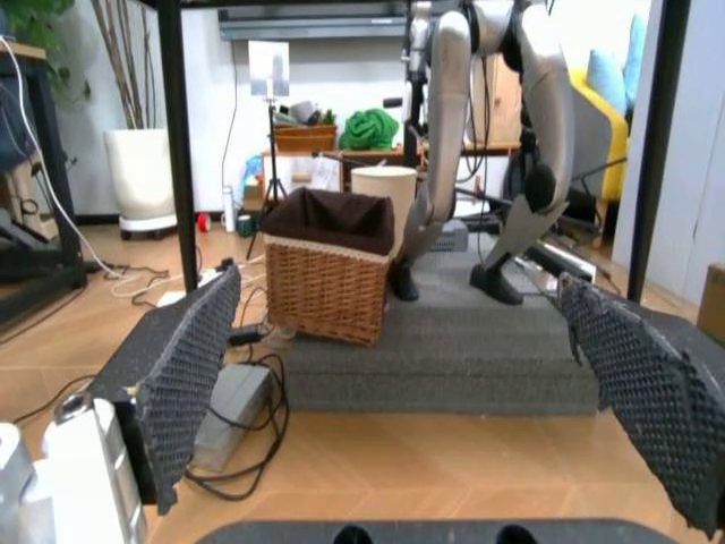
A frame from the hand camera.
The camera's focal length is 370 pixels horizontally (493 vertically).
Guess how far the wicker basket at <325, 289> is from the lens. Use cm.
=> 90.4
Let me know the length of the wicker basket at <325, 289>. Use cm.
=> 29.2
